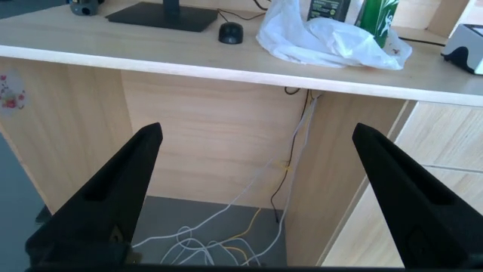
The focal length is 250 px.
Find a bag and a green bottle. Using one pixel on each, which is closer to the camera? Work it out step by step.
Bag: at (322, 41), depth ≈ 38.5 cm
Green bottle: at (378, 10), depth ≈ 42.9 cm
Depths: 38.5 < 42.9
Closer: bag
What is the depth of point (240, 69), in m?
0.39
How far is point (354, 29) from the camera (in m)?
0.35
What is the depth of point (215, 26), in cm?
57.5
